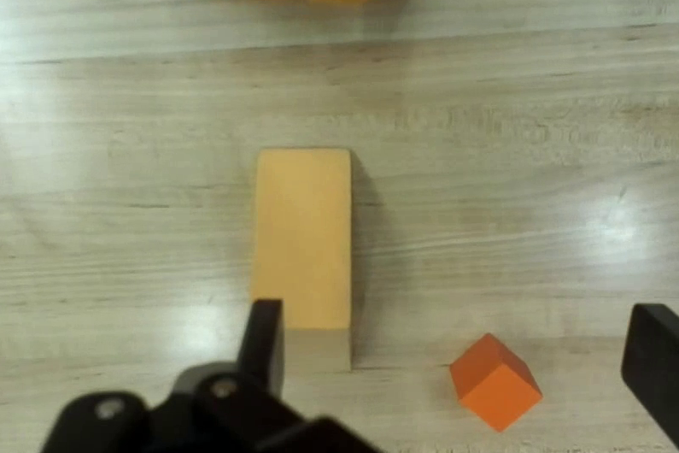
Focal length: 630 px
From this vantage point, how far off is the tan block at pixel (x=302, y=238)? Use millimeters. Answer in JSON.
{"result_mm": 243}
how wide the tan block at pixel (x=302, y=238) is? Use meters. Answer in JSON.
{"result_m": 0.039}
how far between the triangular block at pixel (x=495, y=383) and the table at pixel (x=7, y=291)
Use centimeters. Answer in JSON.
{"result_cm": 22.1}
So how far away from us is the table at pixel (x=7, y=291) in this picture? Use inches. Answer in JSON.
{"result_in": 11.1}
